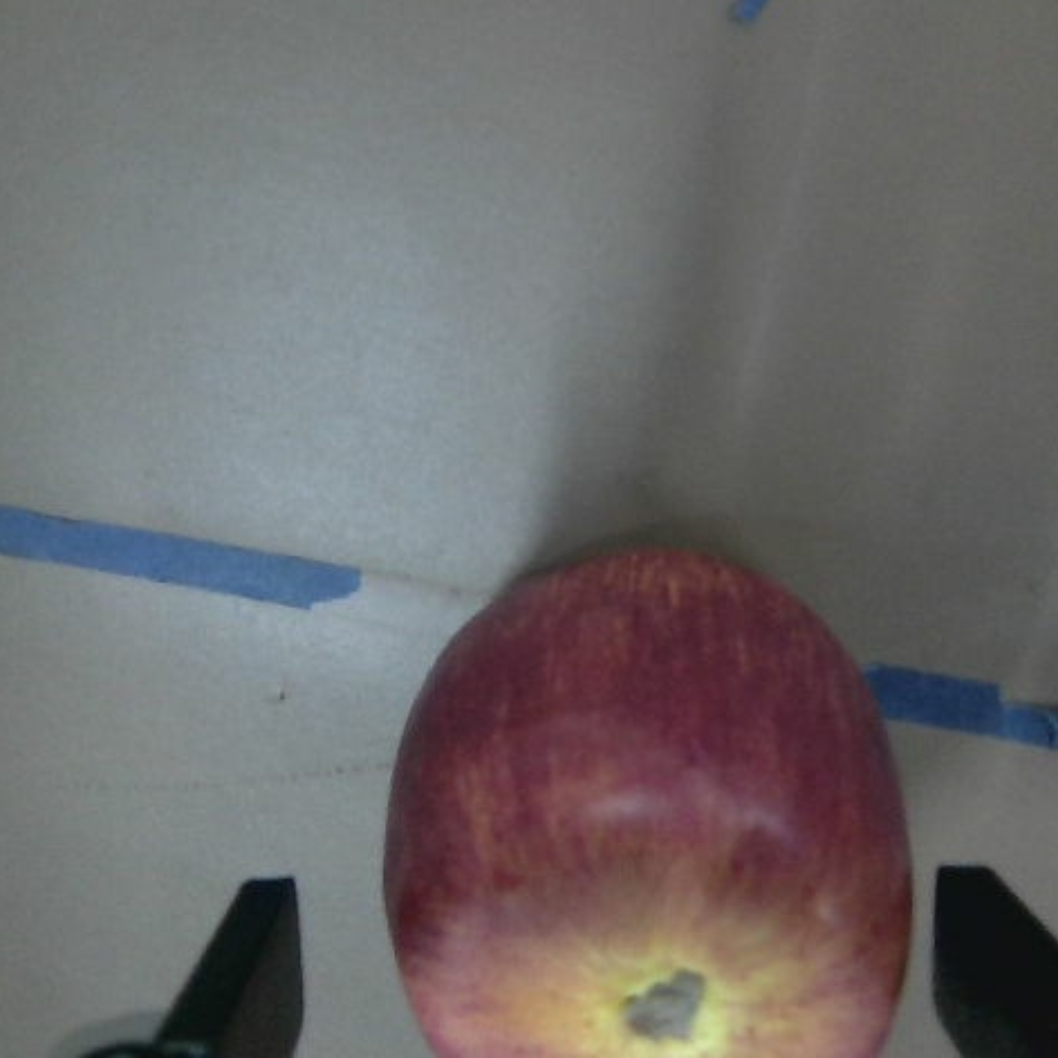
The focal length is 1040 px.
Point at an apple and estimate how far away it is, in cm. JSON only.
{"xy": [646, 832], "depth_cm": 12.0}
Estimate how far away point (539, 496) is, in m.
0.17
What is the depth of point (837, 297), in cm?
15.5
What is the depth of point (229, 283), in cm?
17.1
